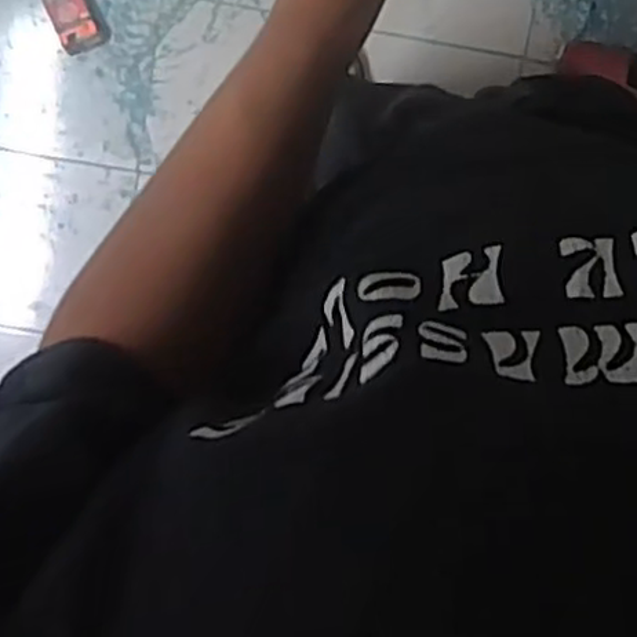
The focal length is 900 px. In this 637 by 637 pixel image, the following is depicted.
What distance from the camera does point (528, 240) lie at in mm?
347

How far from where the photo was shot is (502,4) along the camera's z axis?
142.1 cm

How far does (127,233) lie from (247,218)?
5.8 centimetres

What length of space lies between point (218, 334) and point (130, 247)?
0.202ft

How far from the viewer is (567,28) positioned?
141.8 cm

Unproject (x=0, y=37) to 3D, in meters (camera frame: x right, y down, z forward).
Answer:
(-0.510, -0.460, 1.480)

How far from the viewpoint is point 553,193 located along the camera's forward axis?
1.251 feet

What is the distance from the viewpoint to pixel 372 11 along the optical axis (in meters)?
0.406

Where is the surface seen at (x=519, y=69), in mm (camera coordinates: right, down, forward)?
(341, -423, 1457)

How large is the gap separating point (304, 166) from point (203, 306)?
0.079m

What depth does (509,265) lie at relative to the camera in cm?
33.7

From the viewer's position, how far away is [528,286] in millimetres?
326

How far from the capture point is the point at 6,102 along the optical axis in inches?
59.67

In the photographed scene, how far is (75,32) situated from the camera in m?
1.463

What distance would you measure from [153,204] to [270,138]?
63 millimetres

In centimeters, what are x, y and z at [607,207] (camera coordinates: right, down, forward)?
(12.2, -4.7, 36.6)
